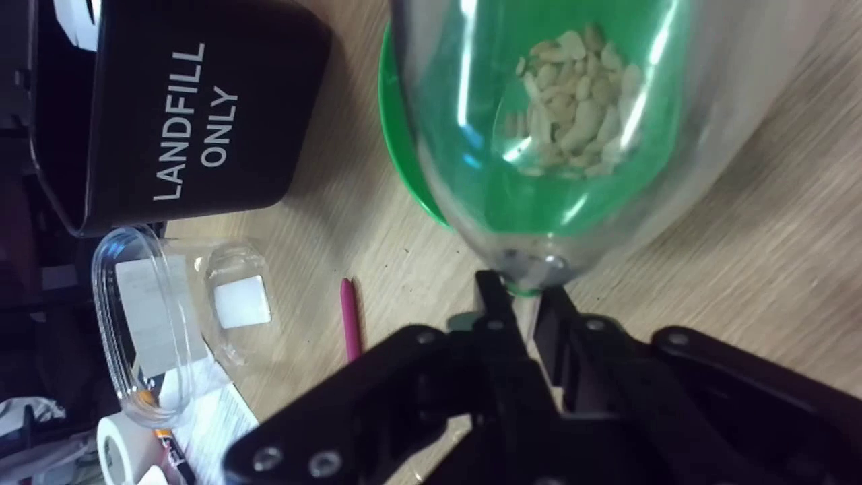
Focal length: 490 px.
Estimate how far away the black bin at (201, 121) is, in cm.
35.7
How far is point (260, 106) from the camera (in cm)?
35.6
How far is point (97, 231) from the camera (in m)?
0.330
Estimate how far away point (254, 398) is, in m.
0.553
